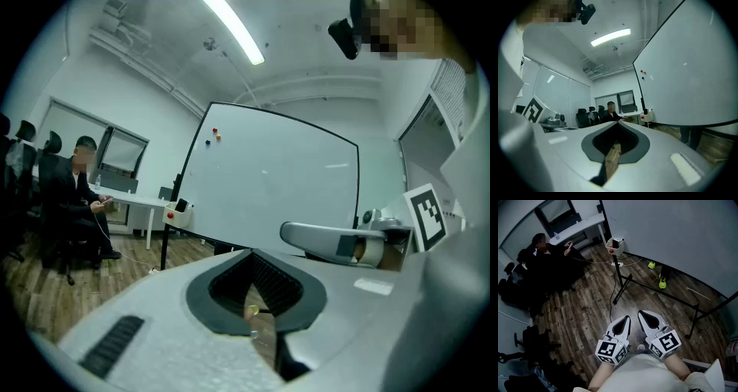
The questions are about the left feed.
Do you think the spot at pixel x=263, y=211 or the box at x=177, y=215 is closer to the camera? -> the box at x=177, y=215
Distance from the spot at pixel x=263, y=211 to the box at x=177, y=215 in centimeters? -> 44.7 centimetres
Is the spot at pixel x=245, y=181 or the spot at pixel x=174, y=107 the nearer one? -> the spot at pixel x=245, y=181
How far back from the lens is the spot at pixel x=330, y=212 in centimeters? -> 62.4 centimetres
